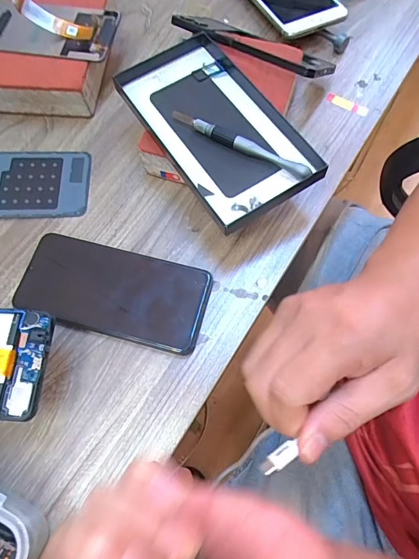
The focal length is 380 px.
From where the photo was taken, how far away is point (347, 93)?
0.407 metres

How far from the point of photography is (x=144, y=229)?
358 mm

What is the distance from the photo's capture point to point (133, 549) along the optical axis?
0.517ft

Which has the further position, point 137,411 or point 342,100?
point 342,100

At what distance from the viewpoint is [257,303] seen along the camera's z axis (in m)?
0.327

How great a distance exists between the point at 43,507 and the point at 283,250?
0.906ft

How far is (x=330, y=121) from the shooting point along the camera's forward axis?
0.394 m

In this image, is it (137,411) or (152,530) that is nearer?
(152,530)

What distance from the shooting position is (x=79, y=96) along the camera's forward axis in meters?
0.379

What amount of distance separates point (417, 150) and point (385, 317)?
41.7 cm

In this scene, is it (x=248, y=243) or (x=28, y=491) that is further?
(x=248, y=243)

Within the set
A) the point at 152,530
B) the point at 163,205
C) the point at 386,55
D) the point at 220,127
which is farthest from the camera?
the point at 386,55

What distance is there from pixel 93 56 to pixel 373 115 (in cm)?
29.3

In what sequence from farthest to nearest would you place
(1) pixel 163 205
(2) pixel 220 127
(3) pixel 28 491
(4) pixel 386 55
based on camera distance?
(4) pixel 386 55, (1) pixel 163 205, (2) pixel 220 127, (3) pixel 28 491

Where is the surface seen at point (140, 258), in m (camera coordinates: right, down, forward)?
(-0.061, -0.019, 0.337)

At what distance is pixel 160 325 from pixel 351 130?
277 millimetres

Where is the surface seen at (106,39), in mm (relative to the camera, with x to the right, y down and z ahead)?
(-107, -248, 393)

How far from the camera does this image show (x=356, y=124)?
0.391m

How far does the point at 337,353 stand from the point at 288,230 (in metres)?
0.169

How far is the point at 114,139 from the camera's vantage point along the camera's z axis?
1.300 ft

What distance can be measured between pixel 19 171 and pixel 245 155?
0.226m

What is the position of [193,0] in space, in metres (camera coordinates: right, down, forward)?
(-0.021, -0.349, 0.476)

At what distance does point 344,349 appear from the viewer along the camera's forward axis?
0.206m
